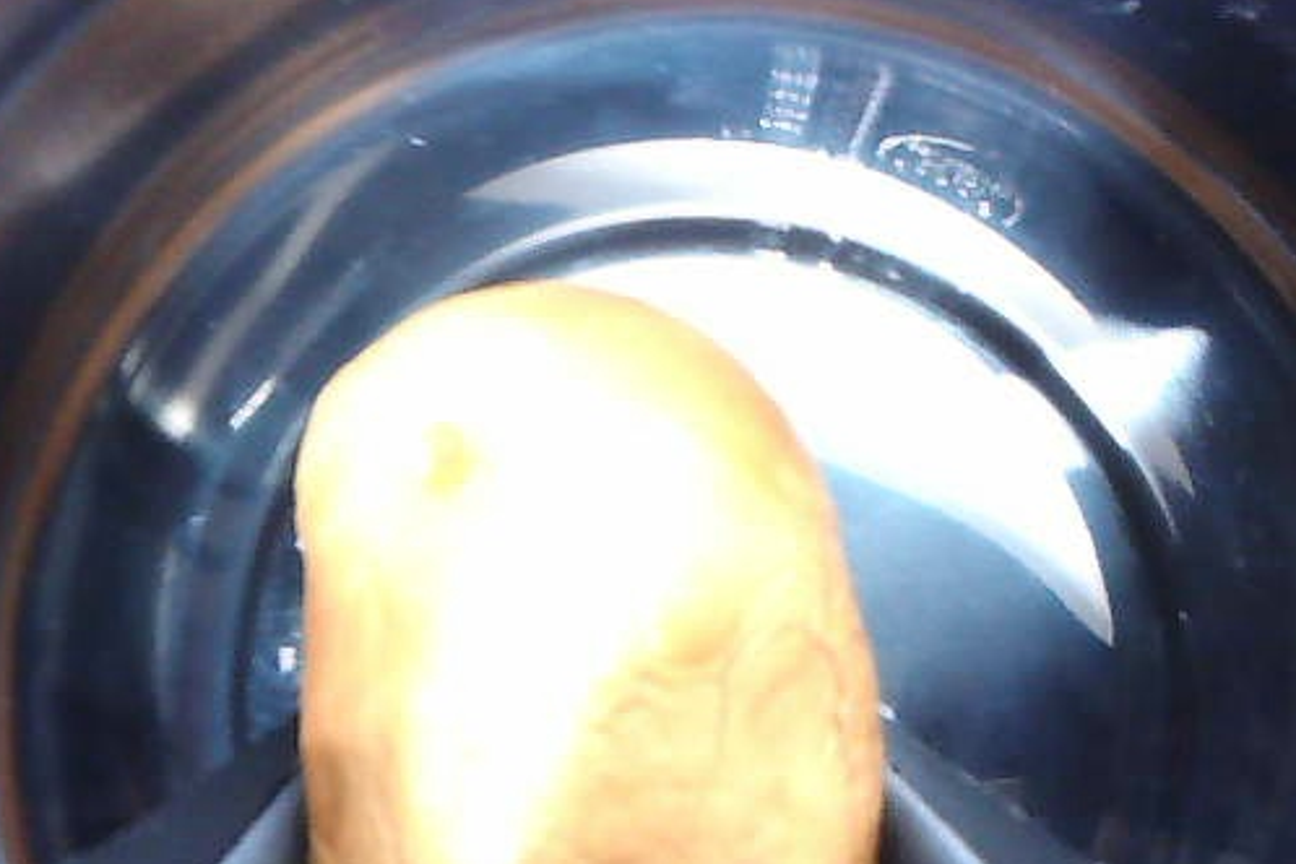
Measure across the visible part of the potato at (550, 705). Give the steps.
Actual size ≈ 4.7 cm
Opposite edges: (302, 709), (877, 702)
Size in pixels = sqrt((877 - 302)^2 + (709 - 702)^2) = 575 px
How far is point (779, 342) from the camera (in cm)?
18.4
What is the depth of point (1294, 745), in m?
0.15
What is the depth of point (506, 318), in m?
0.10
